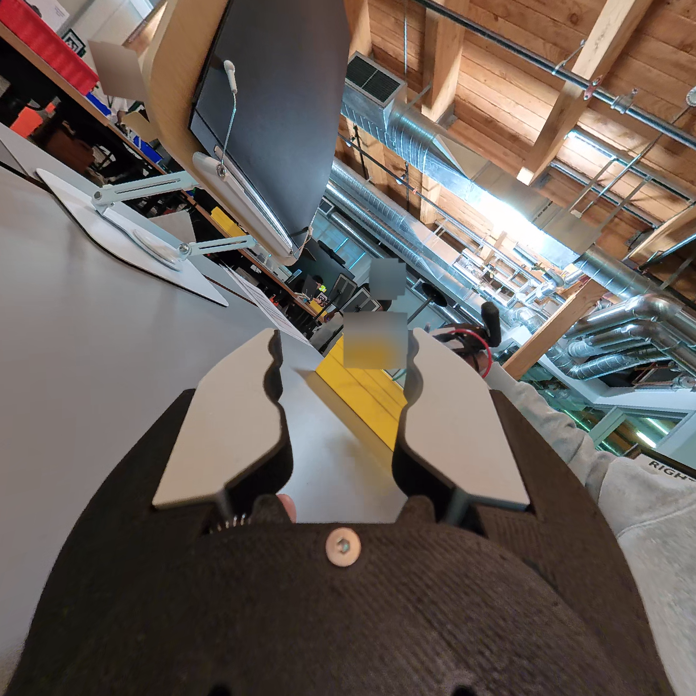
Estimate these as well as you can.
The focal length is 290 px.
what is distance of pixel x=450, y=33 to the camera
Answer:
247 centimeters
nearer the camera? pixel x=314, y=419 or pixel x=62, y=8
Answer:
Pixel x=314, y=419
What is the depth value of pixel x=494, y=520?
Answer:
6 centimeters
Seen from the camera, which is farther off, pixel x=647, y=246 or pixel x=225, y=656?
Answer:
Pixel x=647, y=246
